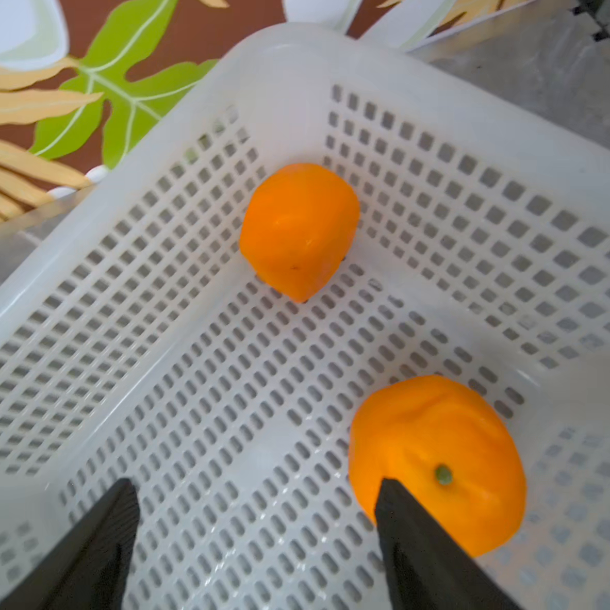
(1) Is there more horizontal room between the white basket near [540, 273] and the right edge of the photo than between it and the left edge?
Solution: no
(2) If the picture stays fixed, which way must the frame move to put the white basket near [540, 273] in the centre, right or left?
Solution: right
